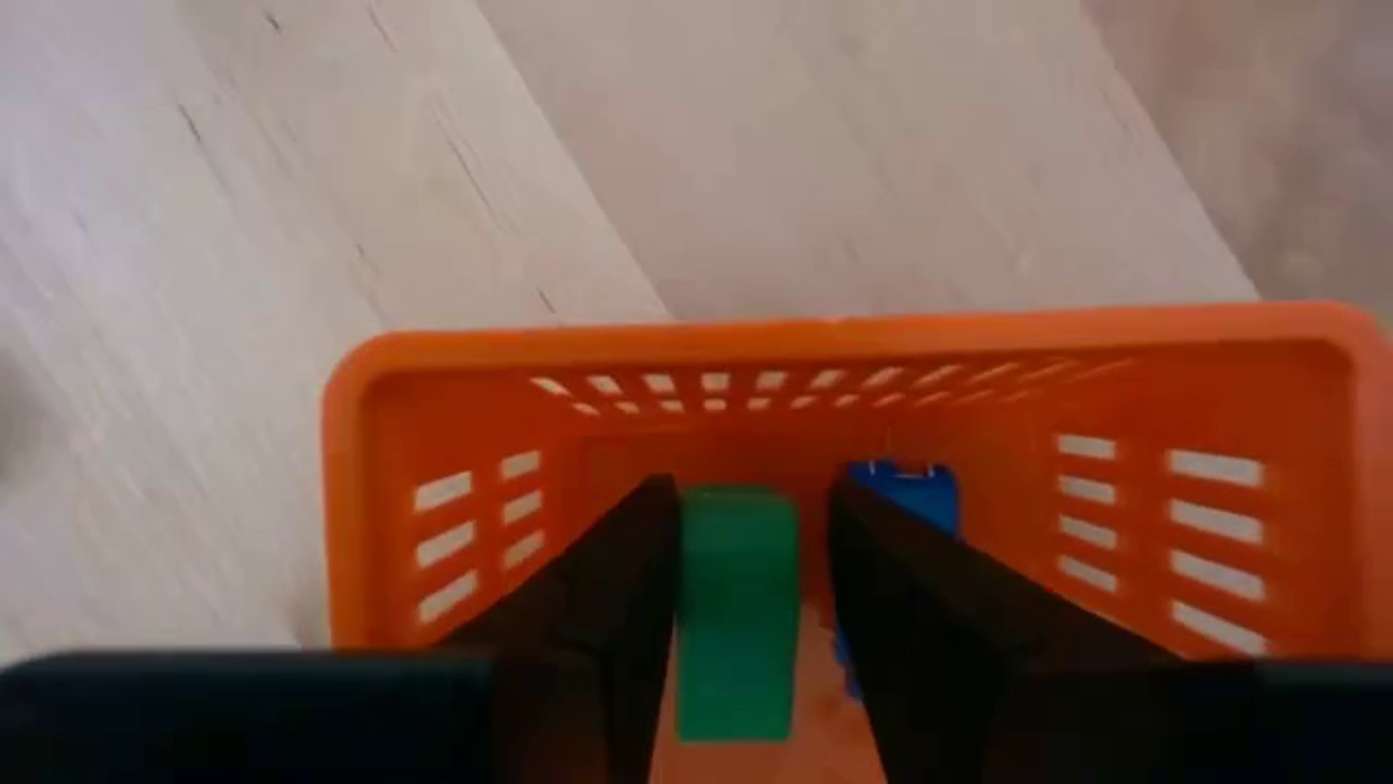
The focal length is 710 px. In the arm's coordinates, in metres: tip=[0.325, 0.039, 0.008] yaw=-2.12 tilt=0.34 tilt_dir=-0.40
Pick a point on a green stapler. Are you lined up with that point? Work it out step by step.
Green stapler: at (732, 599)
Where the gripper would land: (760, 511)
Error right in the image ≈ -0.005 m
Error up in the image ≈ -0.010 m
Image right, in the arm's axes = (cos(yaw), sin(yaw)) = (cos(-2.12), sin(-2.12)) = (-0.522, -0.853)
Image up, in the arm's axes = (-sin(yaw), cos(yaw)) = (0.853, -0.522)
Move = error right · image right + error up · image up = -0.005 · (-0.522, -0.853) + (-0.010) · (0.853, -0.522) = (-0.006, 0.009) m
New position = tip + move = (0.325, 0.039) + (-0.006, 0.009) = (0.319, 0.048) m
Distance to move = √((-0.006)² + 0.009²) = 0.011 m
Lined up (within 0.02 m)? 0.011 < 0.02, so yes
